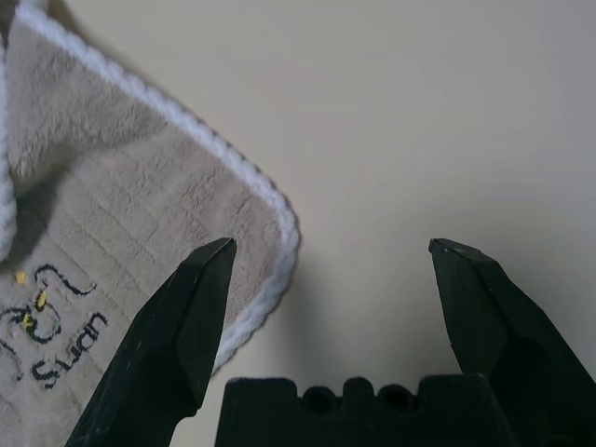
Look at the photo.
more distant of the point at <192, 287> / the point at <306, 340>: The point at <306, 340>.
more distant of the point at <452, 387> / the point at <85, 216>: The point at <85, 216>.
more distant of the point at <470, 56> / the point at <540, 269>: The point at <470, 56>.
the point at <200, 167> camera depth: 0.17m.
